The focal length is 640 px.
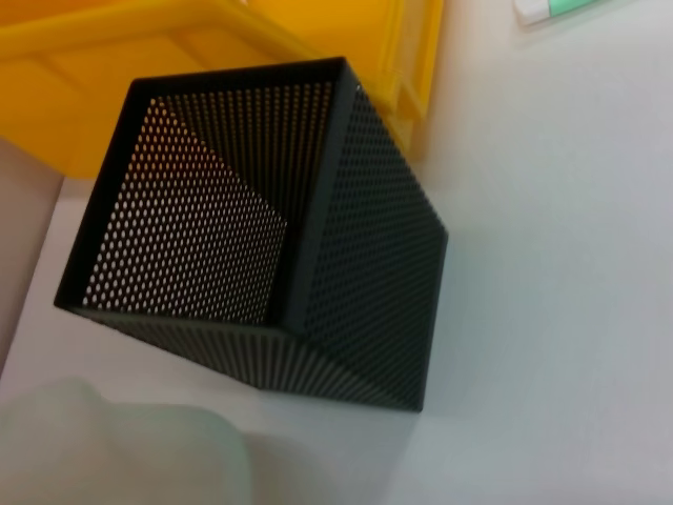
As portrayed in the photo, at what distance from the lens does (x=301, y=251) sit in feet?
0.474

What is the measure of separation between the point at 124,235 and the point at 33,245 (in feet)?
0.599

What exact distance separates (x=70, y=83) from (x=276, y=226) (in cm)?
9.5

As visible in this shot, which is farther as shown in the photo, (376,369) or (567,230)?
(567,230)

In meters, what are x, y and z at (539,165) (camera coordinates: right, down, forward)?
(0.081, -0.035, 0.249)

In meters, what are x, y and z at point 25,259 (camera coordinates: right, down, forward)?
(-0.159, 0.002, 0.340)

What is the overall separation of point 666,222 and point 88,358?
251 mm

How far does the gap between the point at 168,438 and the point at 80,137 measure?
0.154 metres

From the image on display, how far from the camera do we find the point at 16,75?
245mm

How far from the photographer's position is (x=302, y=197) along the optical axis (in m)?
0.241

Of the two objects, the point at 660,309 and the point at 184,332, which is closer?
the point at 184,332

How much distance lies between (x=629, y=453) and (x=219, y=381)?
157 mm

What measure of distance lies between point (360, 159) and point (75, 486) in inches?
7.09

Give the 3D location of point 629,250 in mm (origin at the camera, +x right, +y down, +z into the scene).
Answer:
(103, -2, 223)

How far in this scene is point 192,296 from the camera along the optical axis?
0.217 metres

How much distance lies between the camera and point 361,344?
0.579 feet

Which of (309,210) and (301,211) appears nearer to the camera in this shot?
(309,210)

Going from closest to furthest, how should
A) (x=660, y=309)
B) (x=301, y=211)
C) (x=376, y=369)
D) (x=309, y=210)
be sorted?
(x=309, y=210)
(x=376, y=369)
(x=660, y=309)
(x=301, y=211)

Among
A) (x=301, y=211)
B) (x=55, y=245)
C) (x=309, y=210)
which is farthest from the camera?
(x=55, y=245)

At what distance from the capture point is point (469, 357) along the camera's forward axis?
0.232m

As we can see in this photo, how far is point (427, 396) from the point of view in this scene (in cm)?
23.2

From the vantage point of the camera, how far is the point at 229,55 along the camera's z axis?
0.690 feet

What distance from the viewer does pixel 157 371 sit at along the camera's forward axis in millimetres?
286
